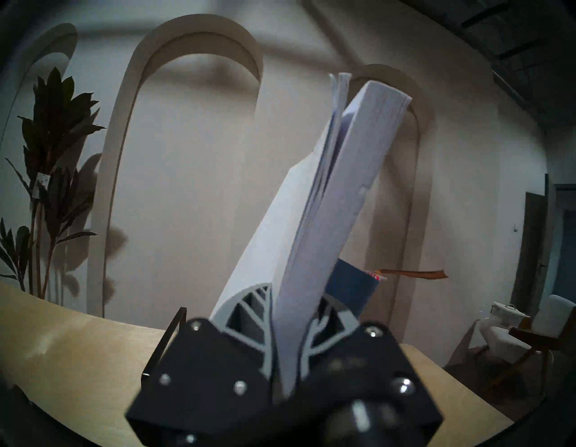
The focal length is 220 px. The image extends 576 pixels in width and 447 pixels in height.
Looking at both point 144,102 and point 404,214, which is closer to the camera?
point 144,102

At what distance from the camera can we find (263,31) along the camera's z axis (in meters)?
1.184

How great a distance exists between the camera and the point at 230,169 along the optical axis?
1368mm

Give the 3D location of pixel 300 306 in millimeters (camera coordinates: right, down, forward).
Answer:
(6, 35, 89)

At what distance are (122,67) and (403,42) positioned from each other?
1.925 m

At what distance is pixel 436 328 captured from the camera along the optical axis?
5.030ft

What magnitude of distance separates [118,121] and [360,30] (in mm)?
1682

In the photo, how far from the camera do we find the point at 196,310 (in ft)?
4.475

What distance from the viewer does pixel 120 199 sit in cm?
124.8

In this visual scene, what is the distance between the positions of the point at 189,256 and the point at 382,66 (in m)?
1.820

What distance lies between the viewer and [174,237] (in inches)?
52.04

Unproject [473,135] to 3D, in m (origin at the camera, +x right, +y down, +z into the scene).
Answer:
(1.549, -0.717, 1.533)

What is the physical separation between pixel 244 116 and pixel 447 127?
149.1 centimetres

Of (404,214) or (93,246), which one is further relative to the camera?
(404,214)

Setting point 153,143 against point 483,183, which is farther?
point 483,183

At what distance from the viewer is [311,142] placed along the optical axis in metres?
1.275

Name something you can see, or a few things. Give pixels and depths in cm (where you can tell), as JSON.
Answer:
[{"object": "brown ribbon", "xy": [411, 274]}, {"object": "thick white book", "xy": [331, 199], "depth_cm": 7.9}, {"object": "blue notebook", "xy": [353, 289]}]

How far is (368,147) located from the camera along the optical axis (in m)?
0.074
